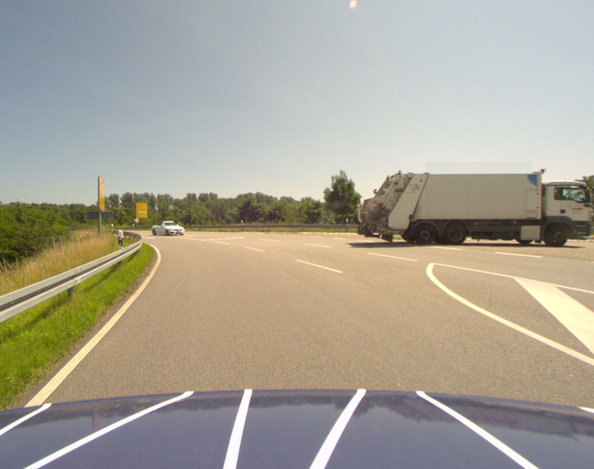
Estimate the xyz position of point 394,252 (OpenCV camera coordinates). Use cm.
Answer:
(397, 73, 1509)

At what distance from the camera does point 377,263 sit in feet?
39.4

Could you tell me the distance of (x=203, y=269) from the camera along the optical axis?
10977 millimetres

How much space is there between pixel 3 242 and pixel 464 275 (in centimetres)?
2162

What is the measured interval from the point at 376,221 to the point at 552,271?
26.7 feet

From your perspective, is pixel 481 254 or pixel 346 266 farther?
pixel 481 254

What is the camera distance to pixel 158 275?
32.7ft

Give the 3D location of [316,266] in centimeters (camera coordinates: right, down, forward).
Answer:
(52, 105, 1131)

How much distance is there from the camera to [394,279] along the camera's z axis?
8873mm

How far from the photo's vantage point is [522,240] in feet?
55.6

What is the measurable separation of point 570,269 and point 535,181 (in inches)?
351

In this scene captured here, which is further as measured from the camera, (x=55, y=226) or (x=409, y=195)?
(x=55, y=226)

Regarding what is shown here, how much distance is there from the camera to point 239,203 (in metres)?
62.6

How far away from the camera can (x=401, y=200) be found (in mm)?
17113

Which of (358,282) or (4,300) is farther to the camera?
(358,282)

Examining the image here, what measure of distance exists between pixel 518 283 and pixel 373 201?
940cm

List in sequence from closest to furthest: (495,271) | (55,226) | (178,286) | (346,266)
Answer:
(178,286) < (495,271) < (346,266) < (55,226)

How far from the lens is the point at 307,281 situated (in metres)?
8.92

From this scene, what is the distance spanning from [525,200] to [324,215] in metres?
40.2

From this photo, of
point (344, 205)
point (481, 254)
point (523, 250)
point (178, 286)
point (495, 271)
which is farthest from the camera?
point (344, 205)

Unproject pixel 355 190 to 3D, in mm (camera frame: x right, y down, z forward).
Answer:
(6255, -5076, 39292)

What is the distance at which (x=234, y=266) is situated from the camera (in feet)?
37.9

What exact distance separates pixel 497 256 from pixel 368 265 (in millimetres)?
4797
